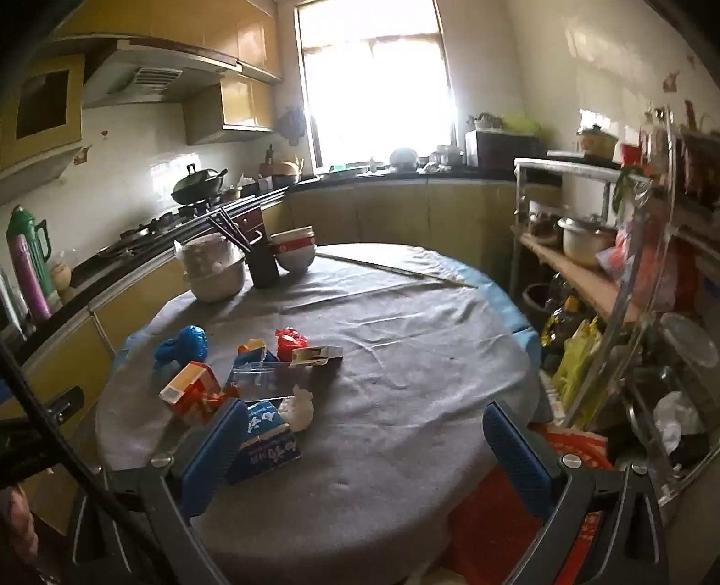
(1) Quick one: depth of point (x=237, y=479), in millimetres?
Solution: 230 mm.
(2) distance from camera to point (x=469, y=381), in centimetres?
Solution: 32.9 cm.
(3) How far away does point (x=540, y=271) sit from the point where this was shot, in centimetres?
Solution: 112.6 cm.
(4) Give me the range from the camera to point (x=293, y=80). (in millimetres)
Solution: 1762 mm.
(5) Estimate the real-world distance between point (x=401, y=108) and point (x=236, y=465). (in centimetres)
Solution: 234.4 cm.
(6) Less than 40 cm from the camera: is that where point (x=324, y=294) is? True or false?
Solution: False.
